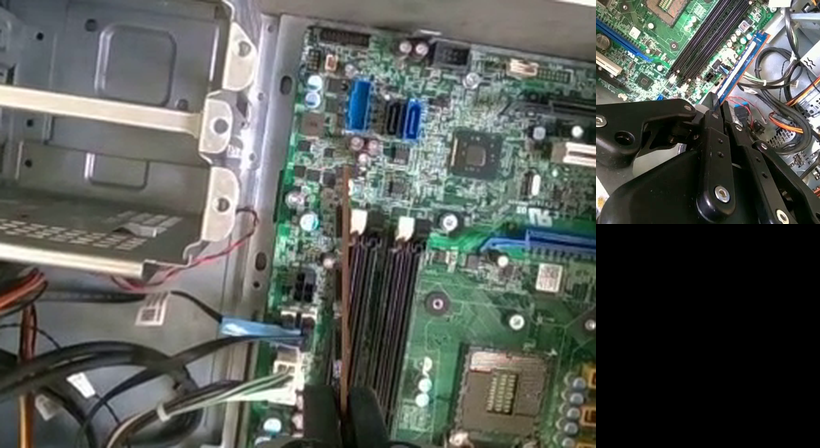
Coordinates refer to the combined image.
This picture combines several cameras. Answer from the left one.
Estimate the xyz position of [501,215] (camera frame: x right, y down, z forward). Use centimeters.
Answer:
(9.5, -0.4, 29.1)

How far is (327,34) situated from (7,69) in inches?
5.76

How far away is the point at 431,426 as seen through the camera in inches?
11.80

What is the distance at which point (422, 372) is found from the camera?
0.297m

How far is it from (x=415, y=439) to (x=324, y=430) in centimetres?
18.4

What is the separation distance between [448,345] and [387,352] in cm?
3.1

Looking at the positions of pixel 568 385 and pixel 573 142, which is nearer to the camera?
pixel 573 142

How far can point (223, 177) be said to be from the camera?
0.143 metres

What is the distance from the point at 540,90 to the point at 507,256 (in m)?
0.078

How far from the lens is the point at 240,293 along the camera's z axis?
0.984 feet

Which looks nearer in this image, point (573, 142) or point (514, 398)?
point (573, 142)

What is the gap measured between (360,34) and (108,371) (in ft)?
0.647

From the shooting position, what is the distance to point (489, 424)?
0.299m

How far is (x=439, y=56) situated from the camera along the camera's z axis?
278 mm

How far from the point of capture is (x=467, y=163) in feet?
0.939

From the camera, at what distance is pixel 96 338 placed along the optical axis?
299 mm

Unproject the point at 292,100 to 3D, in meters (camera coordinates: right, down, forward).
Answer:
(-0.003, -0.057, 0.288)

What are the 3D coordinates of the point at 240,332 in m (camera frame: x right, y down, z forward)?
(-0.025, 0.048, 0.277)

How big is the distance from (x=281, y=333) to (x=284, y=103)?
0.345 feet

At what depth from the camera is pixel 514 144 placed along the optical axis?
287 millimetres
